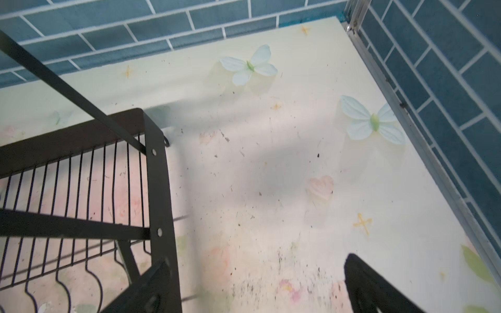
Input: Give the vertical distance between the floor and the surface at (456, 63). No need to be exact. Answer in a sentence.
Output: Measured up from the floor, the surface at (456, 63) is at 6 cm.
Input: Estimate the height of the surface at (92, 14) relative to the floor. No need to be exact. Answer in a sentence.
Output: The surface at (92, 14) is 7 cm above the floor.
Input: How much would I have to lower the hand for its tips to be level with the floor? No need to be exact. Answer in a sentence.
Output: The fingertips are 15 cm off the floor.
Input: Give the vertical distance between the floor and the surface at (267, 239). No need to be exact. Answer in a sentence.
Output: Measured up from the floor, the surface at (267, 239) is at 0 cm.
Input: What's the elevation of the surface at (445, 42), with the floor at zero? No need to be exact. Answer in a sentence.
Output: Measured up from the floor, the surface at (445, 42) is at 6 cm.
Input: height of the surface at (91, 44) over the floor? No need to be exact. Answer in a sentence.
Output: The surface at (91, 44) is 2 cm above the floor.
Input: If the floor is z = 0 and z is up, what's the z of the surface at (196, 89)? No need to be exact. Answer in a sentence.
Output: Measured up from the floor, the surface at (196, 89) is at 0 cm.
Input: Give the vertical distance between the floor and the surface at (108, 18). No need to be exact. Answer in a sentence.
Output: Measured up from the floor, the surface at (108, 18) is at 6 cm.
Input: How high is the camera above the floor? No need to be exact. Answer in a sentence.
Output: The lens's height over the floor is 25 cm.
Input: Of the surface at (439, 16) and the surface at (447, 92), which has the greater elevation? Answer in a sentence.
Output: Of the surface at (439, 16) and the surface at (447, 92), the surface at (439, 16) is higher.
